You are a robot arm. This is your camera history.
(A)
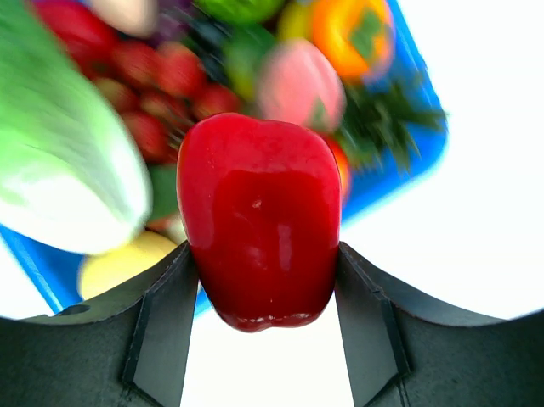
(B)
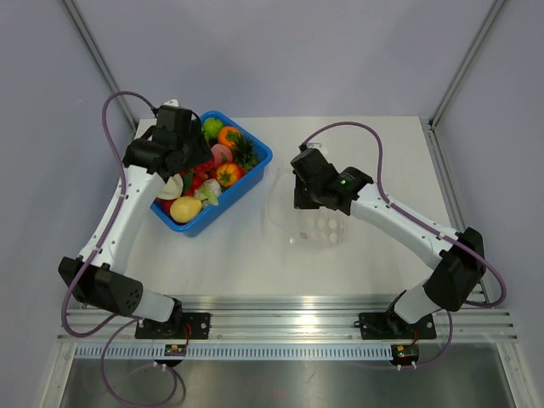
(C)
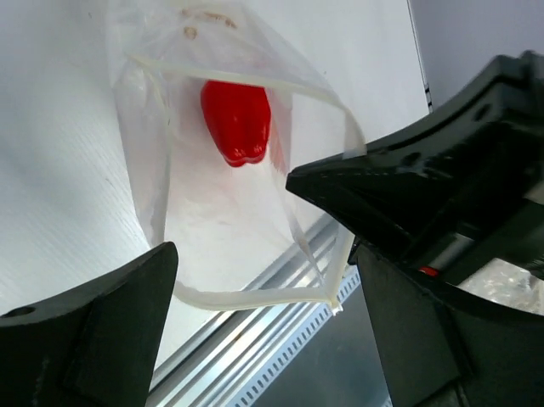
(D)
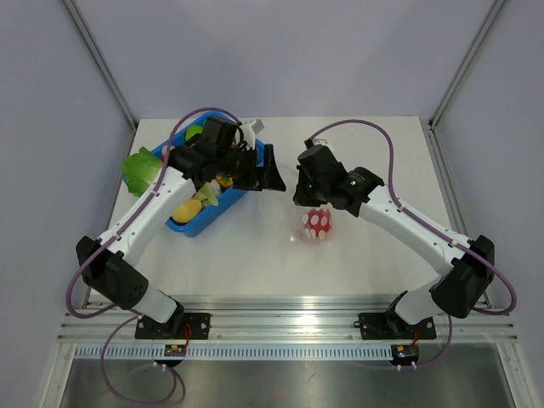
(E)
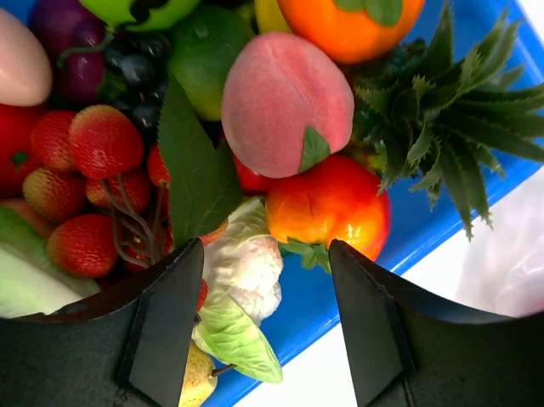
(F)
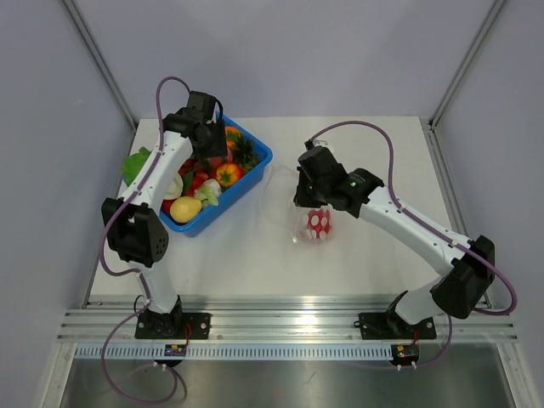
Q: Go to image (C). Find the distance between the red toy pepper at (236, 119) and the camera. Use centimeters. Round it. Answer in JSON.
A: {"estimate_cm": 33}
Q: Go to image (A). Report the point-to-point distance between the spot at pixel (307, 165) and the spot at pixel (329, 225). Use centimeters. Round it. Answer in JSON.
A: {"estimate_cm": 2}
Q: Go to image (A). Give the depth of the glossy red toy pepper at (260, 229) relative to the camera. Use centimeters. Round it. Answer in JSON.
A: {"estimate_cm": 11}
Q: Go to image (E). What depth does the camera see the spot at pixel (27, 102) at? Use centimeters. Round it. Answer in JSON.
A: {"estimate_cm": 18}
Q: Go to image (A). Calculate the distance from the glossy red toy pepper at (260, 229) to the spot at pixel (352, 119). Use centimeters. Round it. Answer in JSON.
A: {"estimate_cm": 23}
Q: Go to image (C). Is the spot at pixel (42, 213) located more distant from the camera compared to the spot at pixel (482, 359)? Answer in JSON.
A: {"estimate": true}
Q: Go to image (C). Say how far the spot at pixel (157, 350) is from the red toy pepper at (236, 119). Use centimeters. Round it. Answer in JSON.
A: {"estimate_cm": 25}
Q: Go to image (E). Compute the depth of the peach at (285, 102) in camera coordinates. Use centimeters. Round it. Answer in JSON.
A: {"estimate_cm": 17}
